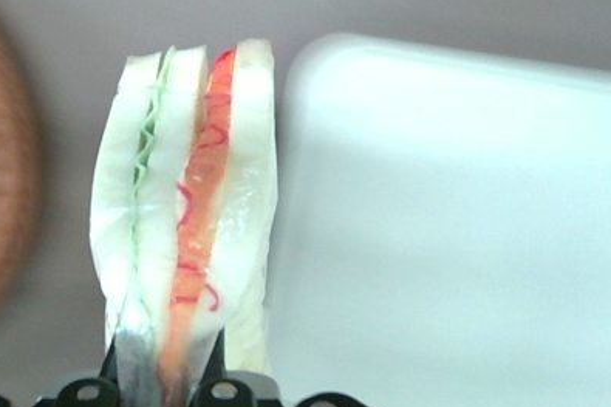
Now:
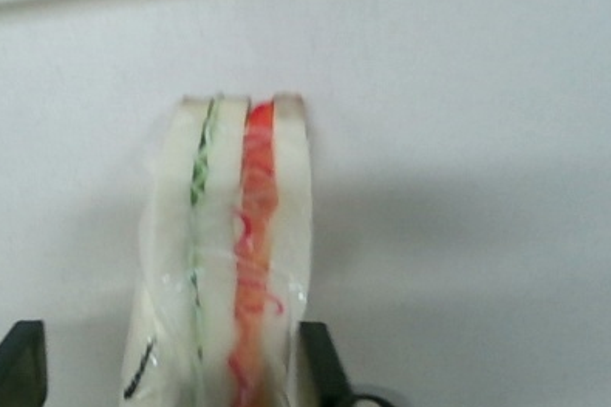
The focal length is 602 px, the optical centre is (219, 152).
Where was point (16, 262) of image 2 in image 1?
[410, 210]
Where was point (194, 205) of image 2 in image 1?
moved
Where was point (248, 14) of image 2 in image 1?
[602, 109]
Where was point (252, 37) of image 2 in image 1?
[599, 124]
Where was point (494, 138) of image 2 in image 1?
out of view
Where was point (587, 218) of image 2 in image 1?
out of view
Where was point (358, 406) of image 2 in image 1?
on the gripper
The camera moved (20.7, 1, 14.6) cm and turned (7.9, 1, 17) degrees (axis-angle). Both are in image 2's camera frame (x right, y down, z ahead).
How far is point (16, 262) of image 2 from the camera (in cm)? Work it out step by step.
Same point in image 1: (410, 210)
Lens distortion: small
Without the rotation = (410, 210) rotated by (-7.9, -1, -17) degrees = (423, 235)
Shift in x = 423 - 16 = 407 px
Pixels from centre = 423 - 219 = 204 px
Depth = (focal length · move right - pixels from centre · move ahead) / shift = (602 · 20.7 - 204 · 14.6) / 407 = (12461.4 - 2978.4) / 407 = 9483 / 407 = 23.3 cm
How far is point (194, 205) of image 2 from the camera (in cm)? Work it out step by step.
Same point in image 1: it moved, so can't triangulate
Depth ≈ 18.5 cm
